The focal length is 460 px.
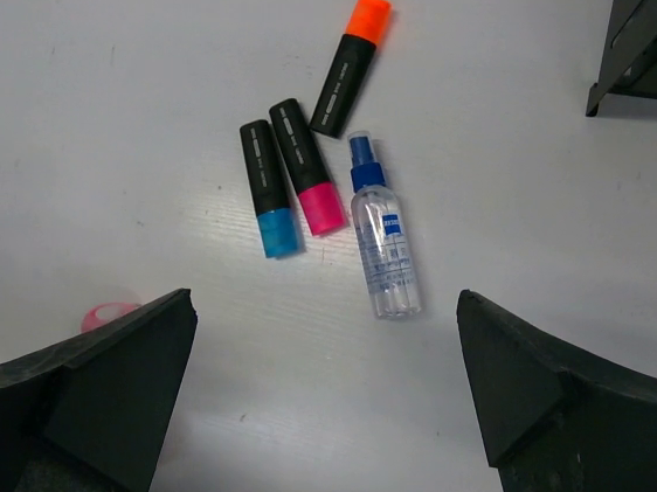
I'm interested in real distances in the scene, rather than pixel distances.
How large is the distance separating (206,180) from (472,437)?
0.274 m

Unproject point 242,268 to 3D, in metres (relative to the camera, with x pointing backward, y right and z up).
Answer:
(-0.357, -0.066, -0.017)

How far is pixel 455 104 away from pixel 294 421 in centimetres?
25.8

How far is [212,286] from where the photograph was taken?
1.188ft

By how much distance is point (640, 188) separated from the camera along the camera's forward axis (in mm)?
290

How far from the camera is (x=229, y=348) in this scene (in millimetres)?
356

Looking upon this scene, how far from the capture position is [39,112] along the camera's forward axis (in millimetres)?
415

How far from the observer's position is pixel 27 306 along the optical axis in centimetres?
40.5

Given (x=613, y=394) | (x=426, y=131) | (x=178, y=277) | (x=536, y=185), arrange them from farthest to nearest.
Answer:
(x=178, y=277), (x=426, y=131), (x=536, y=185), (x=613, y=394)

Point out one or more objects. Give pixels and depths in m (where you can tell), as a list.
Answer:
- clear spray bottle (381, 241)
- orange marker (350, 64): 0.329 m

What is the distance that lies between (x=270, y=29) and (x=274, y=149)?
3.92 inches

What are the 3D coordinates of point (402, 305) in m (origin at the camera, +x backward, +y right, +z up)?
(-0.302, 0.049, -0.039)

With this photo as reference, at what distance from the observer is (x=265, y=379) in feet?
1.138

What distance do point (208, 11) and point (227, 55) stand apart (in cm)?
4.4

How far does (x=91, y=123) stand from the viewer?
1.312 ft

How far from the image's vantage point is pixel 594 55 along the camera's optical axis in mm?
302

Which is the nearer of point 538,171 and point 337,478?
point 538,171

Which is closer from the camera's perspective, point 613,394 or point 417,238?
point 613,394
